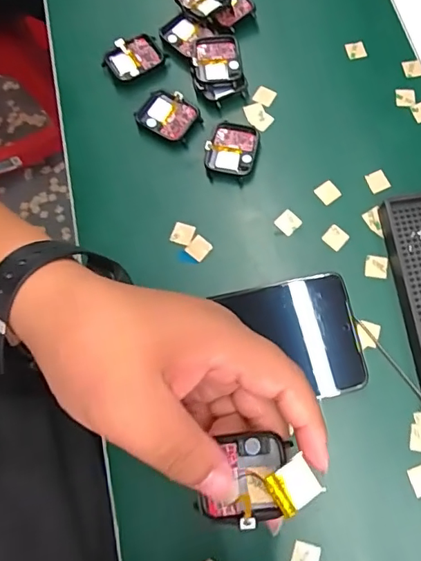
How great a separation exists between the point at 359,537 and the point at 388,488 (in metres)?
0.033

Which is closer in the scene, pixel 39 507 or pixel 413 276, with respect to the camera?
pixel 39 507

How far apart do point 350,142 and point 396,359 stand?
167 mm

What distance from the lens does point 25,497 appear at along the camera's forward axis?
27.9 cm

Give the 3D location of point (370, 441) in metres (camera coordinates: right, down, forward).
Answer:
(0.106, 0.101, 0.319)

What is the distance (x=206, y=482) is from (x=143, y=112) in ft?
0.877

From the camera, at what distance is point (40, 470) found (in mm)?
287

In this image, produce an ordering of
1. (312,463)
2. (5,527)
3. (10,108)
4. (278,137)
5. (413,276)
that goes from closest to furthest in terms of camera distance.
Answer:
(312,463) < (5,527) < (413,276) < (278,137) < (10,108)

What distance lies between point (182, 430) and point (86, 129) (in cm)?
26.9

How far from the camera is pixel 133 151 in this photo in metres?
0.384

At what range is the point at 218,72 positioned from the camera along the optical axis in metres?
0.371

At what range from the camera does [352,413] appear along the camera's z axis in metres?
0.324

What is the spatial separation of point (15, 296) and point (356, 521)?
0.237 m

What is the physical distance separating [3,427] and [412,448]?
0.238 meters

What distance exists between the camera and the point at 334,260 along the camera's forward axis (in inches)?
13.46

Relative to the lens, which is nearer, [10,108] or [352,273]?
[352,273]

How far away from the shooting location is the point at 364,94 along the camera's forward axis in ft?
1.209

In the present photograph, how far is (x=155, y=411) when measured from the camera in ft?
0.738

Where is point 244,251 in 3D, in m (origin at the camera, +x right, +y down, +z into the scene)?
(0.027, -0.024, 0.354)

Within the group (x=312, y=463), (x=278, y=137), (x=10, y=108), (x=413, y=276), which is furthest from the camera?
(x=10, y=108)

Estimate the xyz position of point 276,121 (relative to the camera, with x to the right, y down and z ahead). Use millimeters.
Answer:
(55, -129, 374)

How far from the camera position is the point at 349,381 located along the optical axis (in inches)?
12.28

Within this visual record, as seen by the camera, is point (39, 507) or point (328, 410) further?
point (328, 410)
